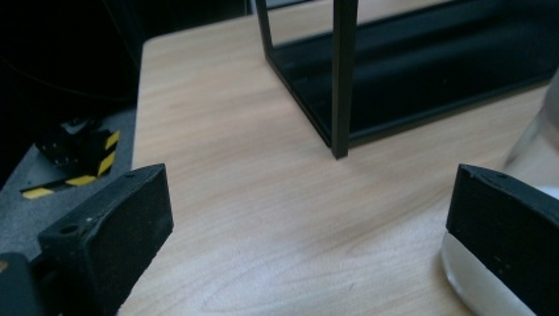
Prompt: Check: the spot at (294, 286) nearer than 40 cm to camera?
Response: yes

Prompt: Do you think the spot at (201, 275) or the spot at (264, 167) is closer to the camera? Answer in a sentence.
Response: Measured from the camera, the closer of the spot at (201, 275) and the spot at (264, 167) is the spot at (201, 275).

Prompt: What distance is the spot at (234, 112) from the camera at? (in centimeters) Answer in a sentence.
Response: From where the picture was taken, the spot at (234, 112) is about 32.2 cm away.

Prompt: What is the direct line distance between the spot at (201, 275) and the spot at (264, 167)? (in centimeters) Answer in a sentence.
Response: The distance of the spot at (201, 275) from the spot at (264, 167) is about 10.5 cm.

